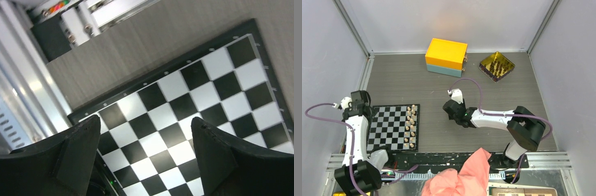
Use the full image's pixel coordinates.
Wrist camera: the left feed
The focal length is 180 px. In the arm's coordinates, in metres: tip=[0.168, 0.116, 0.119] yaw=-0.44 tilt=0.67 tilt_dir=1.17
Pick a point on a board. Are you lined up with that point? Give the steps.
Board: pixel (216, 93)
Where the gripper would land if lowered straight down: (148, 98)
Offset right in the image: about 0.089 m
Offset up in the image: about 0.008 m
Image right, in the arm's axes = (cos(yaw), sin(yaw)) = (cos(-0.44), sin(-0.44)) = (0.905, -0.426)
Image up, in the arm's axes = (-sin(yaw), cos(yaw)) = (0.426, 0.905)
Move = offset right * image right + offset up * image up = 0.089 * (0.905, -0.426) + 0.008 * (0.426, 0.905) = (0.084, -0.031) m
Target = tip + move = (0.168, 0.116) + (0.084, -0.031) = (0.252, 0.085) m
Distance to move = sqrt(0.084^2 + (-0.031)^2) = 0.090 m
Lined up (within 0.02 m)? 0.090 >= 0.02, so no
